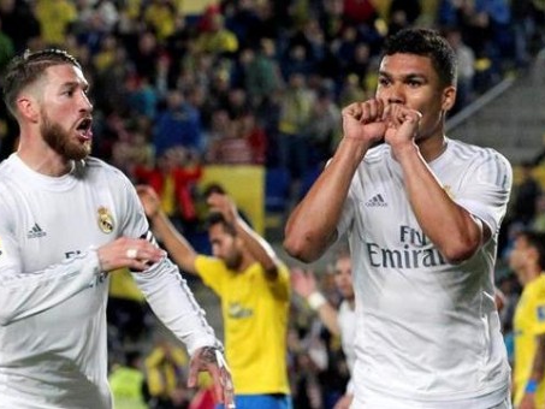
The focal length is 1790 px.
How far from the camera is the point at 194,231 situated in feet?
63.2

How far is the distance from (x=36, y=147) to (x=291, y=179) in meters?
13.2

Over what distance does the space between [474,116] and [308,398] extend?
7143 millimetres

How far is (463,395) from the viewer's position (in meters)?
6.42

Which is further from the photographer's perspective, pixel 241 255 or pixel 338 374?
pixel 338 374

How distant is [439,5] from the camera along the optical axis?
23.3 m

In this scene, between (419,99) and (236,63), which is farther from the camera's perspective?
(236,63)

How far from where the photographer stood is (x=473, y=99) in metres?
22.3

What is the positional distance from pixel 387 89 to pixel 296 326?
423 inches

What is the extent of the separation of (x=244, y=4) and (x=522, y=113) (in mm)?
3976

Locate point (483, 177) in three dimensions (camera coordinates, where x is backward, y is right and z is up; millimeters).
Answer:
(-6534, 769, 99)

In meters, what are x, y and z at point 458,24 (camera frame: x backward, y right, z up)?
(-22.94, 2.39, 2.31)

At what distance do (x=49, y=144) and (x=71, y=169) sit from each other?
14 centimetres

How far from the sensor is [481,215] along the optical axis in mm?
6366

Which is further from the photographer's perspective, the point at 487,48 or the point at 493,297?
the point at 487,48

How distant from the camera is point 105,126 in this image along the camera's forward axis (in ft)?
68.8

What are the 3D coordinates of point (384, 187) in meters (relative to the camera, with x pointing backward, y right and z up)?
(-6.56, 0.41, 0.06)

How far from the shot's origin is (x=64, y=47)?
869 inches

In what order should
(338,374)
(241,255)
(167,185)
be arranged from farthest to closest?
(167,185) → (338,374) → (241,255)

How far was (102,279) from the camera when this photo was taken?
6.87 m

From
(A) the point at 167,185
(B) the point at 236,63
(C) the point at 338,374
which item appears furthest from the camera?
(B) the point at 236,63

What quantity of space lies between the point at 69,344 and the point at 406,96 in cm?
159

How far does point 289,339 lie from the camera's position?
16499 millimetres
